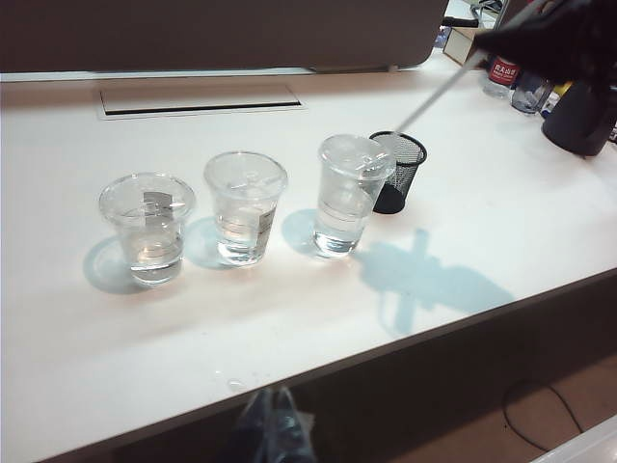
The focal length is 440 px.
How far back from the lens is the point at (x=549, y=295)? 64.4 centimetres.
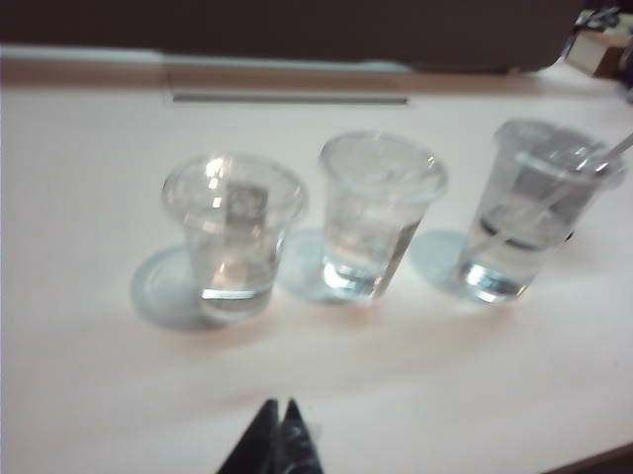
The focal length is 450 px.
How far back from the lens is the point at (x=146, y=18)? 67.2 centimetres.
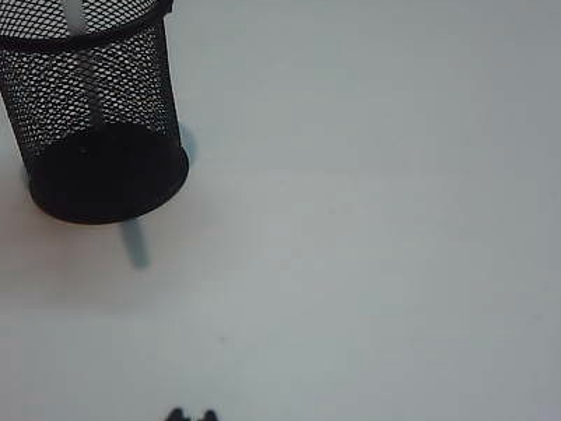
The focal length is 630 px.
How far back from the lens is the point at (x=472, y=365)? 24.7 centimetres.
